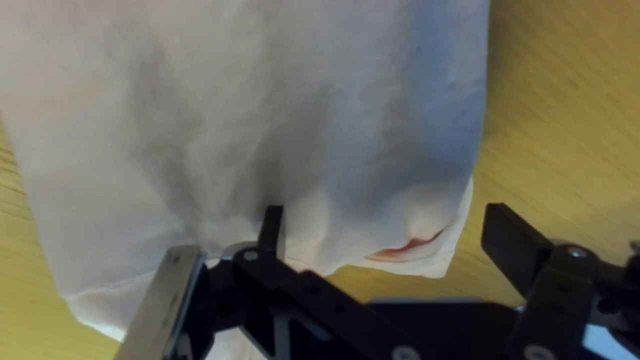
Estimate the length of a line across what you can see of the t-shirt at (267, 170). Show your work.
Real size ≈ 19.3 cm
Edges: (18, 170), (473, 170)
Size in pixels = 473 - 18 = 455 px
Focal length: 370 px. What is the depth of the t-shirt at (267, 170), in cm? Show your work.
Distance from the camera = focal length * real size / size in pixels = 370 * 19.3 / 455 = 15.7 cm
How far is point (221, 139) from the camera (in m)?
0.157
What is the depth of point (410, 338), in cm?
7.4
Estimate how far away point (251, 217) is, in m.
0.169
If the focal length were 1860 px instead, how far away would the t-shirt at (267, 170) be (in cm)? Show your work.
Distance from the camera = focal length * real size / size in pixels = 1860 * 19.3 / 455 = 78.9 cm
